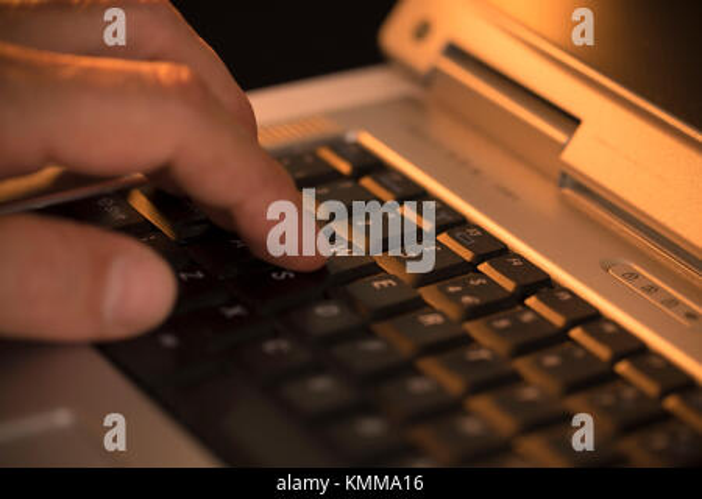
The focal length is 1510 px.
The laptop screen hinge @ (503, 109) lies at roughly forty-two centimetres from the camera.
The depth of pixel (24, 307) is thirty-two centimetres.
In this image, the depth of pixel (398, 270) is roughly thirty-six centimetres.
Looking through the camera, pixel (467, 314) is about thirty-four centimetres away.
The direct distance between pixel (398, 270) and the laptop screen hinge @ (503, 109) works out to eight centimetres.
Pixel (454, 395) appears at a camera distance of thirty-two centimetres.
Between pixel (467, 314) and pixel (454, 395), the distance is three centimetres.
